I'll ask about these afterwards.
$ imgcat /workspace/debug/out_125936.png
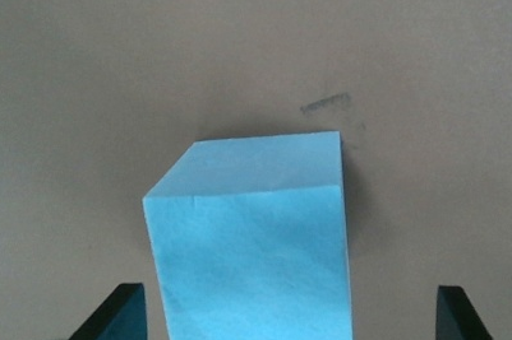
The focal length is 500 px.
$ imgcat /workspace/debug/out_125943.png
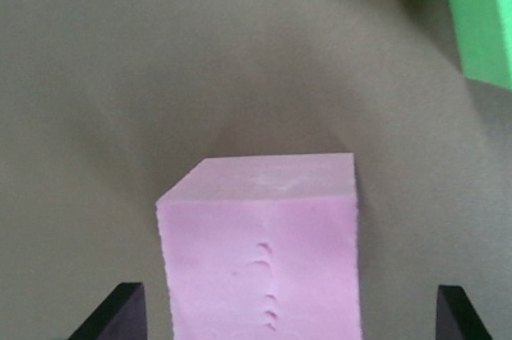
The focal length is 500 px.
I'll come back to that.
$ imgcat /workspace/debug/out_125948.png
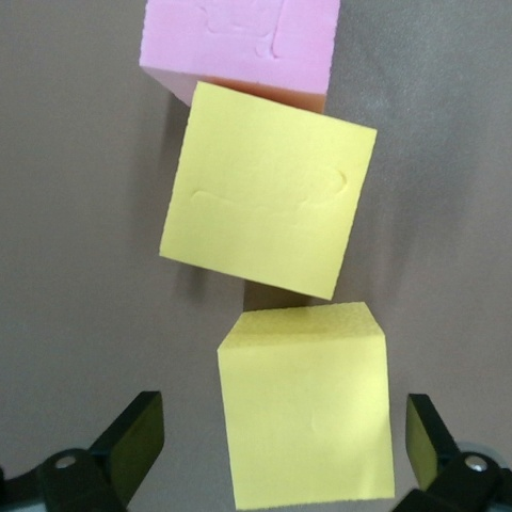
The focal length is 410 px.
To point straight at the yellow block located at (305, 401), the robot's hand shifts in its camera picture up.
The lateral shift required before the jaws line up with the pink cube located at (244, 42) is 1 cm left.
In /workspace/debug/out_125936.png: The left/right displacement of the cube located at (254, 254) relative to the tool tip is 1 cm left.
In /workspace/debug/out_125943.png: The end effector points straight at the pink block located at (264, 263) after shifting 1 cm left and 2 cm up.
